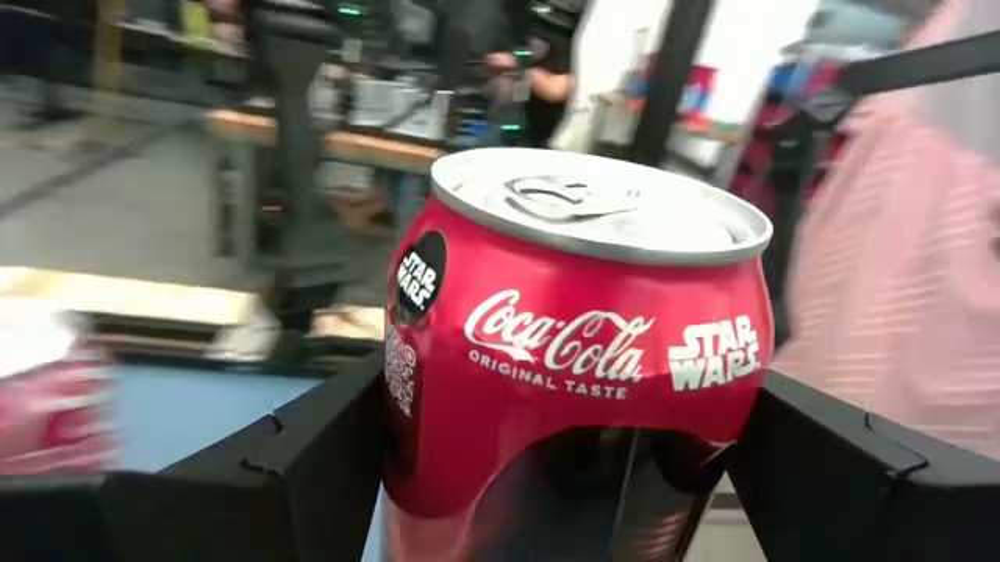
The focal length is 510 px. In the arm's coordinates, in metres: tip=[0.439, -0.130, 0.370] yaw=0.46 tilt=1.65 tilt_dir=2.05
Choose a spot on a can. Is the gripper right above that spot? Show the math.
Can: pixel (578, 337)
Spot straight below the gripper: (551, 374)
Error right in the picture ~ -0.005 m (measured parallel to the ground, though from here the point appears right of the landing spot)
Error up in the picture ~ -0.037 m (measured parallel to the ground, though from here the point appears above the landing spot)
Picture right, in the arm's axes = (cos(yaw), sin(yaw)) = (cos(0.46), sin(0.46)) = (0.896, 0.444)
Picture up, in the arm's axes = (-sin(yaw), cos(yaw)) = (-0.444, 0.896)
Move = error right * picture right + error up * picture up = -0.005 * (0.896, 0.444) + (-0.037) * (-0.444, 0.896) = (0.012, -0.035) m
Target = tip + move = (0.439, -0.130) + (0.012, -0.035) = (0.451, -0.165) m
Length of the move = sqrt(0.012**2 + (-0.035)**2) = 0.037 m
Lined up (within 0.02 m)? 0.037 >= 0.02, so no
